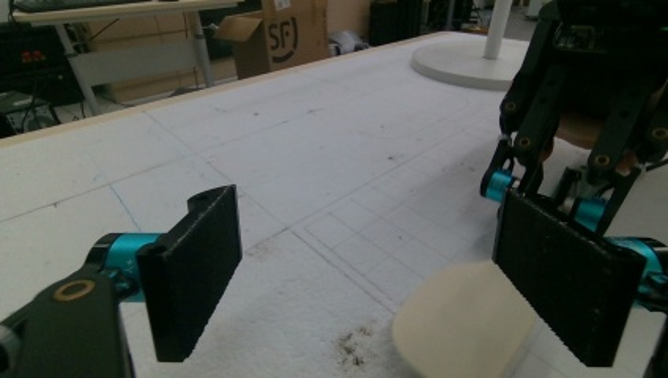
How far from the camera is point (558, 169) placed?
0.805ft

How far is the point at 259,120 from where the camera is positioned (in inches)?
13.01

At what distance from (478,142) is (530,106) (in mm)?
114

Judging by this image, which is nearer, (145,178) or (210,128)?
(145,178)

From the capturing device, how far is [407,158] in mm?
263

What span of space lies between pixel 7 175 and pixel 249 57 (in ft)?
5.66

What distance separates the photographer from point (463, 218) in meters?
0.20

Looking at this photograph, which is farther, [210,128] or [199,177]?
[210,128]

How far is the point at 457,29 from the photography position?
348.2cm

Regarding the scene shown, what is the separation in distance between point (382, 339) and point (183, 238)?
0.327 feet

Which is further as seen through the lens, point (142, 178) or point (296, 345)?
point (142, 178)

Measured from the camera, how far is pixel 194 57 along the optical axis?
1.89m

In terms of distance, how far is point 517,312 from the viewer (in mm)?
137

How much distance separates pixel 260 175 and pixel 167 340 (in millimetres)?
184

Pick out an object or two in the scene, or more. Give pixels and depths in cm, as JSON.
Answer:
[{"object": "blade", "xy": [460, 323], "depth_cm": 13.2}]

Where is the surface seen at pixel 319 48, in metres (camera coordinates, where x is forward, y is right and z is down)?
(2.016, -0.089, -0.834)

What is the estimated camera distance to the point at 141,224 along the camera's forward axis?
0.20m

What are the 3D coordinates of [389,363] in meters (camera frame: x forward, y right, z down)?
(0.132, 0.022, 0.067)
